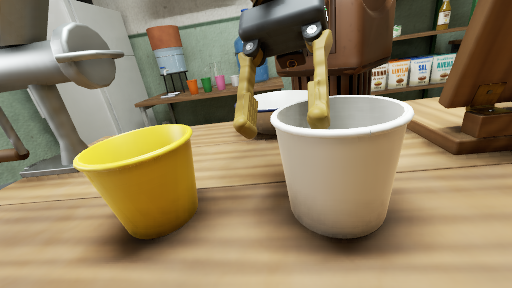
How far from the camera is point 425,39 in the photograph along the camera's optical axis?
1906mm

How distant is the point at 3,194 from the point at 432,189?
0.609 m

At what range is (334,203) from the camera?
6.48 inches

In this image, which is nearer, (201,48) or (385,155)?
(385,155)

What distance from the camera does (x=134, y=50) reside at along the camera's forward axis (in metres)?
2.106

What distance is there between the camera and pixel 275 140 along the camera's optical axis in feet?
1.321

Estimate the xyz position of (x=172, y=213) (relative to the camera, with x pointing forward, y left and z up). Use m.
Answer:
(0.208, 0.080, -0.067)

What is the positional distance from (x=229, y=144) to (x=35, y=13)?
0.360m

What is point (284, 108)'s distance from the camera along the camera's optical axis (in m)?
0.212

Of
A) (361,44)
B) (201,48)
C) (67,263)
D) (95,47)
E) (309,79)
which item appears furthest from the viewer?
(201,48)

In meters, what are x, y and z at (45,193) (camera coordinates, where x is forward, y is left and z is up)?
(0.336, 0.327, -0.077)

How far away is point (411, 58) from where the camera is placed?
1.745m

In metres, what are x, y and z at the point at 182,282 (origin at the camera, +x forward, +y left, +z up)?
(0.166, 0.056, -0.106)

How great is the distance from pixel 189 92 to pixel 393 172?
1.957 metres

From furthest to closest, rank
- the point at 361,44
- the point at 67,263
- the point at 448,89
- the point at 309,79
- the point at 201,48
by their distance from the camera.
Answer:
the point at 201,48 > the point at 309,79 > the point at 361,44 > the point at 448,89 > the point at 67,263

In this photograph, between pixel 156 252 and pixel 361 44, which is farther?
pixel 361 44

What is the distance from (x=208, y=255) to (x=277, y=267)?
60mm

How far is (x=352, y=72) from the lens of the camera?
62.0 cm

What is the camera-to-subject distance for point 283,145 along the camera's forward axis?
0.175m

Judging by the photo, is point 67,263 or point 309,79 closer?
point 67,263

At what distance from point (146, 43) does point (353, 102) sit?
2367mm

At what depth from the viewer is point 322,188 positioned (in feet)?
0.533

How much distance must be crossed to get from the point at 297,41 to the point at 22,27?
0.409 metres
